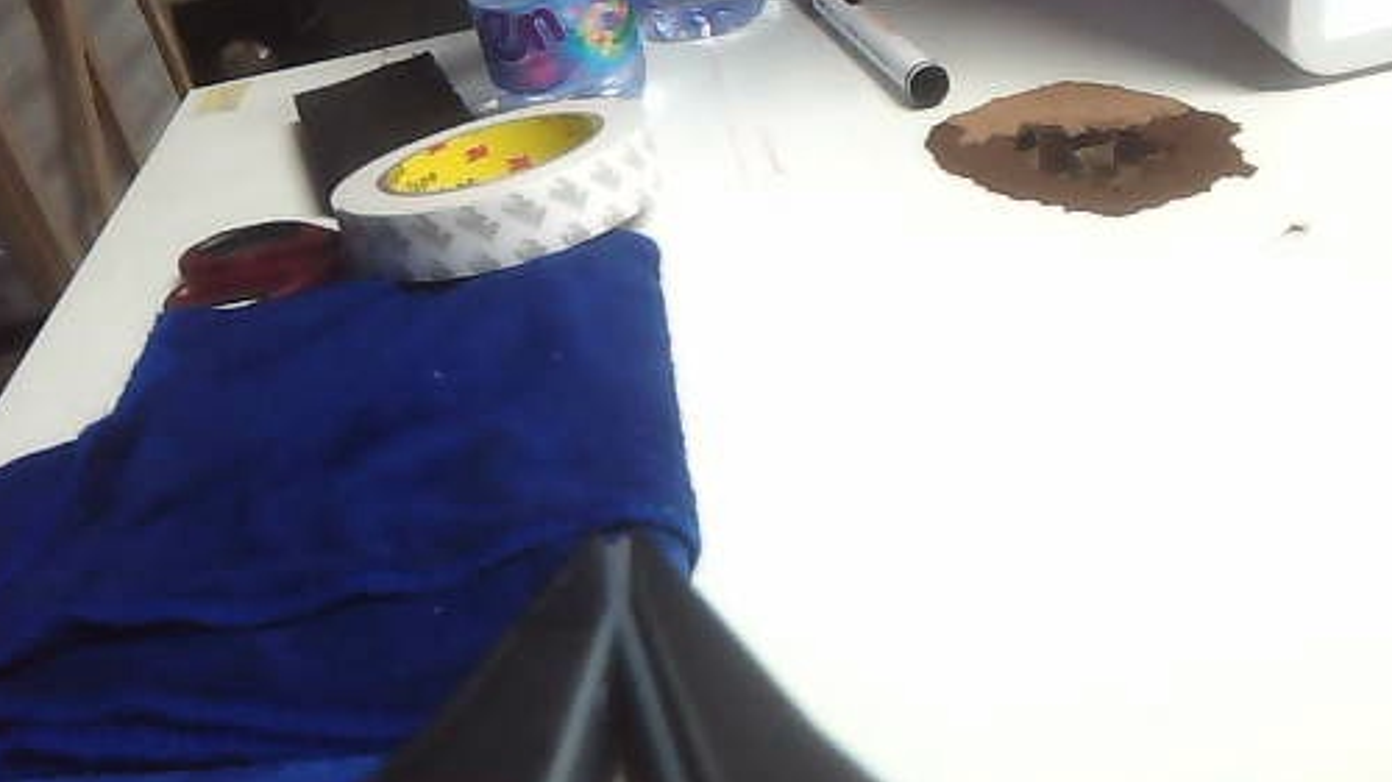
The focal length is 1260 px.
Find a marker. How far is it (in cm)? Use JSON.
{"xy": [867, 34], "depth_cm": 50.9}
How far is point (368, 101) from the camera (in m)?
0.569
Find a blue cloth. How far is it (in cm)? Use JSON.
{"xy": [313, 535], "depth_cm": 31.1}
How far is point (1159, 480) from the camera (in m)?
0.289
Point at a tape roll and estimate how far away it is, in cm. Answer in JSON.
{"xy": [491, 185], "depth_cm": 40.5}
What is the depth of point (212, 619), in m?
0.294
